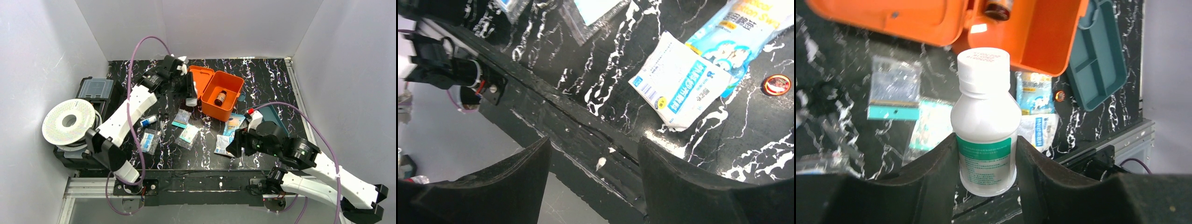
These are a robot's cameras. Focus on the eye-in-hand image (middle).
1. From the camera's point of view, is the white-and-blue packet at [683, 79] more than 200 mm away? Format: JSON
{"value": true}
2. Which is the more faraway one, point [620, 40] or point [515, 73]? Format: JSON
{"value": "point [515, 73]"}
3. Say the depth of point [637, 19]. Answer in millimeters. Format: JSON
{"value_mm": 322}
